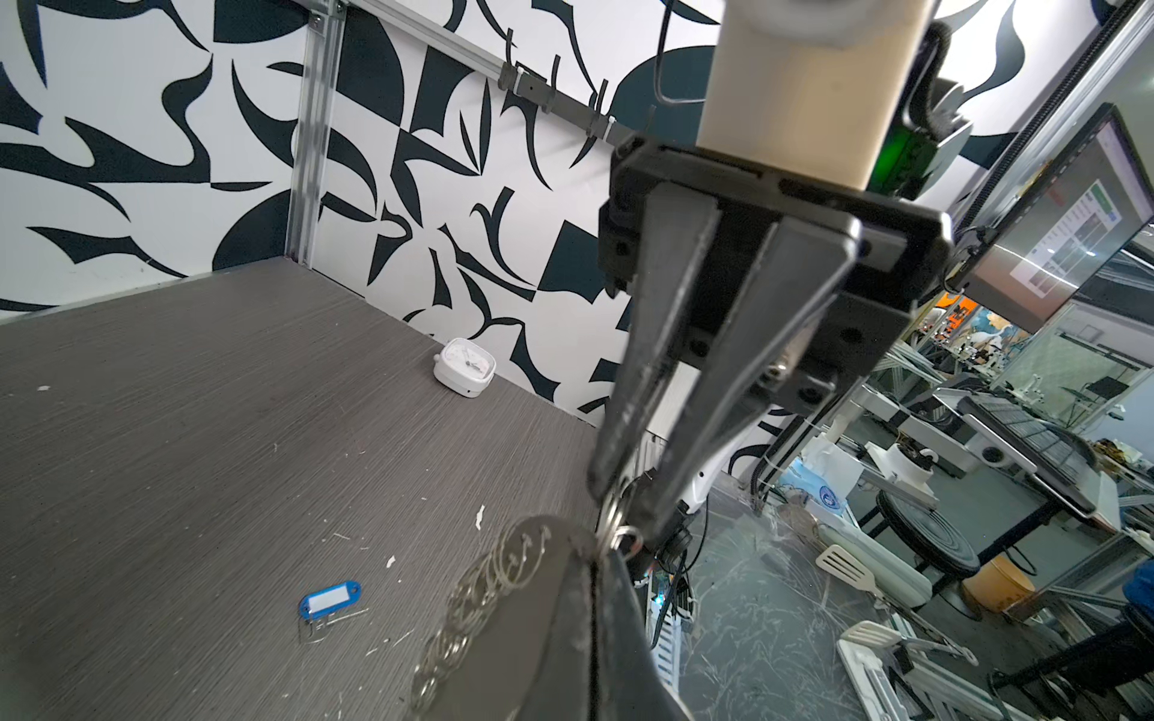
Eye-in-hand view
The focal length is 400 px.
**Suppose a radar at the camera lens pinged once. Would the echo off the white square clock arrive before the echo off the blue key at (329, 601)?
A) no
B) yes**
A

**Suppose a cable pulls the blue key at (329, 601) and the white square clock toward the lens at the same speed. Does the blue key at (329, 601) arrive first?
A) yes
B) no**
A

